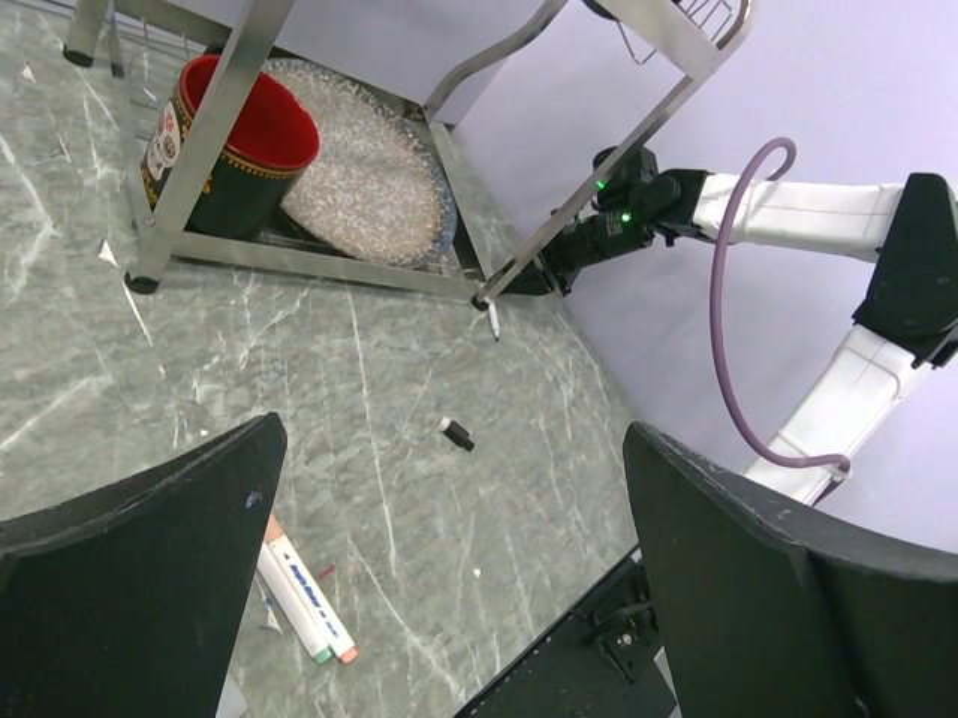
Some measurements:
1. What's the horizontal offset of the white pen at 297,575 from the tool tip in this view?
Left: 11.3 centimeters.
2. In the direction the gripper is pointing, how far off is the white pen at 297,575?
5.4 centimeters.
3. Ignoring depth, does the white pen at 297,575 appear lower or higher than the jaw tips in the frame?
Lower.
